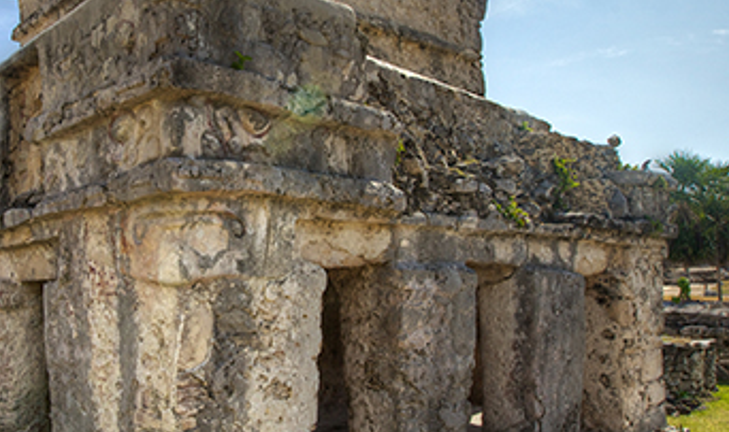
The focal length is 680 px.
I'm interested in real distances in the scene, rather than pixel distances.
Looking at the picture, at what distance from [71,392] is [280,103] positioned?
178 cm

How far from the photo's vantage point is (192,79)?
2.72 meters

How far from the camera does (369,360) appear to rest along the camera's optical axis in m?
3.91

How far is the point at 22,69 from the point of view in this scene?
4.03m

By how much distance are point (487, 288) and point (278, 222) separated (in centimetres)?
239

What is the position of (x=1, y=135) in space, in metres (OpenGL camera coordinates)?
(-2.34, 0.53, -4.07)

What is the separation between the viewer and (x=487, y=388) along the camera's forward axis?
504 centimetres

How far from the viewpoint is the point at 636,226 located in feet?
20.0

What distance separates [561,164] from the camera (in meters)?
5.70

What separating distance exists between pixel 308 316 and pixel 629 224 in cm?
369

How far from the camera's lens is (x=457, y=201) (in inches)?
178

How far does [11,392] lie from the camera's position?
3.96 meters

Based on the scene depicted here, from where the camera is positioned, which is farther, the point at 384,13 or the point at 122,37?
the point at 384,13

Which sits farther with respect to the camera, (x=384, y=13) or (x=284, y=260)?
(x=384, y=13)

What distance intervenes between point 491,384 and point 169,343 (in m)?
2.91

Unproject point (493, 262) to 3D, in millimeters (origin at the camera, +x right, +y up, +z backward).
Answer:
(822, -316, -4782)

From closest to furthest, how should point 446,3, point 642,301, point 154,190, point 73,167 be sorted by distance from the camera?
point 154,190 < point 73,167 < point 642,301 < point 446,3

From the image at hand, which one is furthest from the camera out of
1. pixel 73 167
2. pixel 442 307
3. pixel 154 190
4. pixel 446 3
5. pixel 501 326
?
pixel 446 3

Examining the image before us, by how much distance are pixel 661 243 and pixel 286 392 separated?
4.63 m

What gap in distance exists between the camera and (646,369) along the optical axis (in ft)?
20.2

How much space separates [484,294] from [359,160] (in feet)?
6.16

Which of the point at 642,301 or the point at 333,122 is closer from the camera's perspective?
the point at 333,122

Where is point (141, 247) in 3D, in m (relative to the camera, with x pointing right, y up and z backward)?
(-0.95, -0.13, -2.77)
